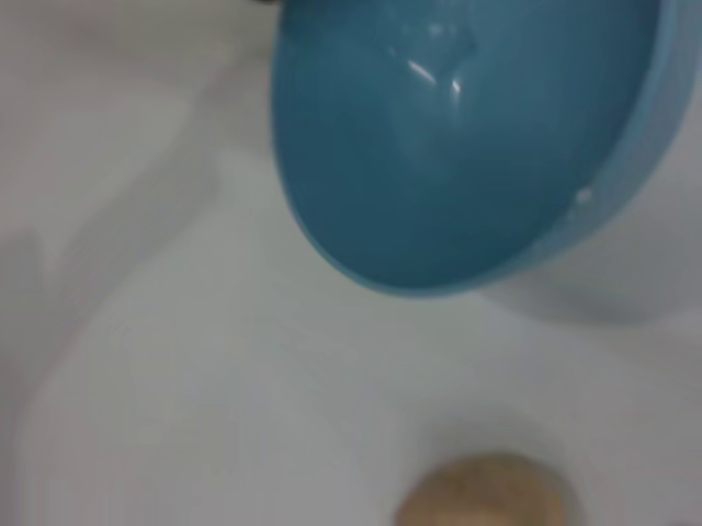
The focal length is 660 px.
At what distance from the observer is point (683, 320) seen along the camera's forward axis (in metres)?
0.259

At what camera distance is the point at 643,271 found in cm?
27.3

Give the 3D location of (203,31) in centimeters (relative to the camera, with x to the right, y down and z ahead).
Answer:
(-10.4, -15.7, 45.0)

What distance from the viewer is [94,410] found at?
0.349 metres

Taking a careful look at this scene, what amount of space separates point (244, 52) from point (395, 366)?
0.240m

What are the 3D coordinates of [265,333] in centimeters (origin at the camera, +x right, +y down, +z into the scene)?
(-4.6, 3.4, 32.9)

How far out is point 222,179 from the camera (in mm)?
386

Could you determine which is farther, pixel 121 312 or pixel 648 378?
pixel 121 312

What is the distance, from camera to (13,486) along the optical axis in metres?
0.350

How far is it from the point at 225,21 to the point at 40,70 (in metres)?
0.164

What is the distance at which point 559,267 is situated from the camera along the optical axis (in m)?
0.286

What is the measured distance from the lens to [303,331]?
32.1 centimetres

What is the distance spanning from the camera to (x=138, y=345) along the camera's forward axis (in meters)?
0.357

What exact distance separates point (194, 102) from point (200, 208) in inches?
3.25

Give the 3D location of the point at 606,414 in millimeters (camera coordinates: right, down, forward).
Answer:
(94, 57, 256)

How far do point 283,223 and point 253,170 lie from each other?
0.146ft

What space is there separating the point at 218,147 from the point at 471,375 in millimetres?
211

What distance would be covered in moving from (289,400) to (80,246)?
0.605 ft

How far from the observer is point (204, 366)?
0.335 metres

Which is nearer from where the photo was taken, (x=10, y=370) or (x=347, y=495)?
(x=347, y=495)

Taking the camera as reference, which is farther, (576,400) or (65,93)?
(65,93)
